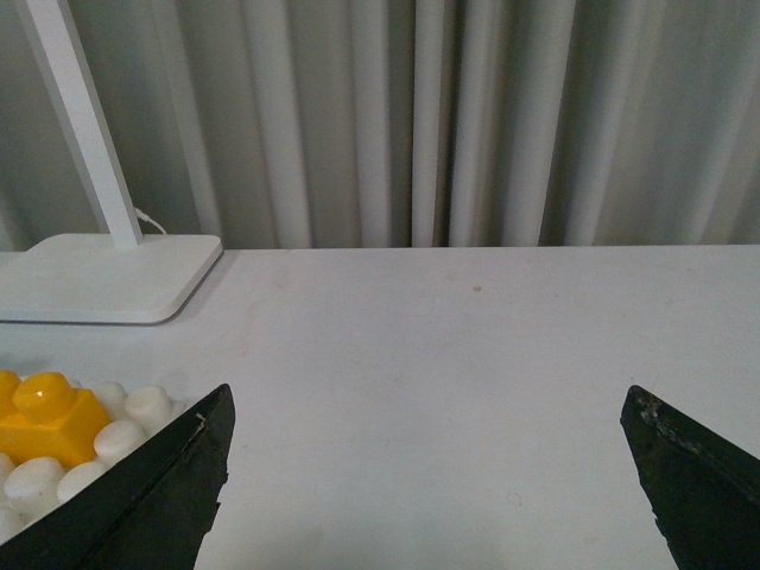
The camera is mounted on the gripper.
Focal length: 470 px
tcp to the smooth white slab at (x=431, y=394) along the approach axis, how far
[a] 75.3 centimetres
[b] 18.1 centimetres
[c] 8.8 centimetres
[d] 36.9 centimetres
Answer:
[b]
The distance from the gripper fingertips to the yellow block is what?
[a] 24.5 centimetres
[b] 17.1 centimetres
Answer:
[a]
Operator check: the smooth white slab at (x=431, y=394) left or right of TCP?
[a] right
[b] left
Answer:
[a]
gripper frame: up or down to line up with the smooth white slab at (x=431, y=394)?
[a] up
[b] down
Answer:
[b]
